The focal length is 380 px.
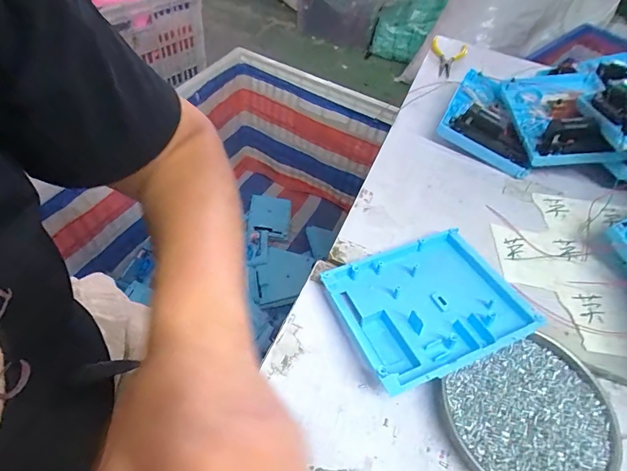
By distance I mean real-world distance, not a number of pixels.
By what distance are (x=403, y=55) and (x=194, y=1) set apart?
3.345 ft

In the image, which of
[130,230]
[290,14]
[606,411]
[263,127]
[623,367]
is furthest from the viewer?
[290,14]

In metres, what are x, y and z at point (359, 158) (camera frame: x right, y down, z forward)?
(0.139, -0.232, 1.162)

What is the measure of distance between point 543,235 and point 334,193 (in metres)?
0.906

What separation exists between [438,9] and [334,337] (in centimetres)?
173.7

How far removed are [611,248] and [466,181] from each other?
166mm

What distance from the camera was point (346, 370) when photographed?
0.332 meters

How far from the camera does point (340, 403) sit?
0.314 m

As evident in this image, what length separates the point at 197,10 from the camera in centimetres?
144.0

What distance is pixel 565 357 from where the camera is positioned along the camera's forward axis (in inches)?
13.46

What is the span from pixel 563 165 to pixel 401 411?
387 millimetres

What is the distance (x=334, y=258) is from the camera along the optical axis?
0.394 meters

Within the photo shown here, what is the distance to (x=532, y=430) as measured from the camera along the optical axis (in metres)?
0.306

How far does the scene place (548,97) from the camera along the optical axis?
54.5 centimetres

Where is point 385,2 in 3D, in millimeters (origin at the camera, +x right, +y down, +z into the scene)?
(355, -1144, 1886)

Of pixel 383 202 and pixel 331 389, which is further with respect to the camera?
pixel 383 202

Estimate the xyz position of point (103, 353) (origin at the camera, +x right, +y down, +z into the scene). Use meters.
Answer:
(-0.191, 0.107, 0.348)

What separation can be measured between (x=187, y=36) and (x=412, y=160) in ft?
4.433

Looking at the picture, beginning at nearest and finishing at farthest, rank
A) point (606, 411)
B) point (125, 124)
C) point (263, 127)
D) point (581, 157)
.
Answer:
point (125, 124)
point (606, 411)
point (581, 157)
point (263, 127)

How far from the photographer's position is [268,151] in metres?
1.343

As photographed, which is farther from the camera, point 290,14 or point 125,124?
point 290,14

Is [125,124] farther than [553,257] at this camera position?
No

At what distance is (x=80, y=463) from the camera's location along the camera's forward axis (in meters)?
0.285
